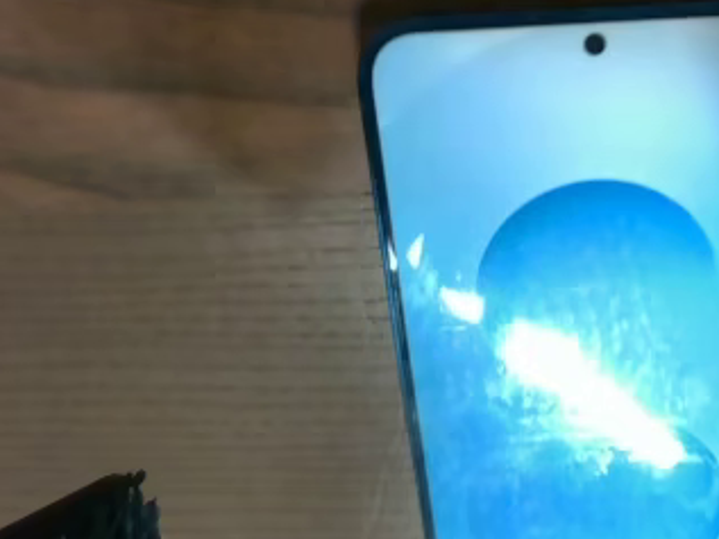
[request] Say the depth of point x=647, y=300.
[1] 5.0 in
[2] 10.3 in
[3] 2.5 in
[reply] [1] 5.0 in
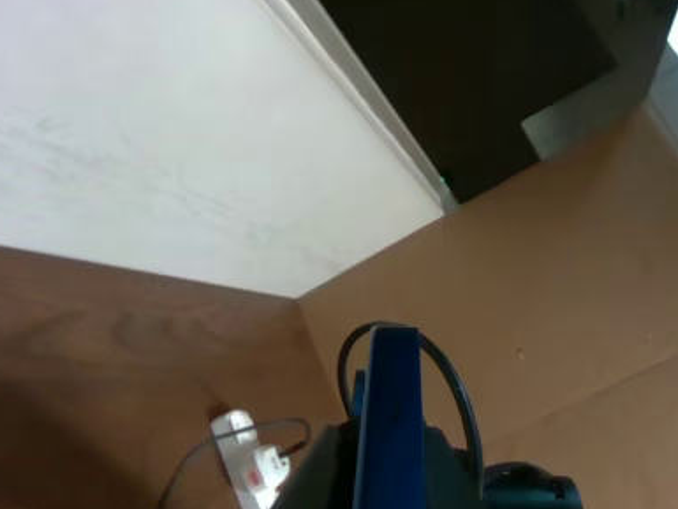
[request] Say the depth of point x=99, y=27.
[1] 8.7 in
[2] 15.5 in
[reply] [2] 15.5 in
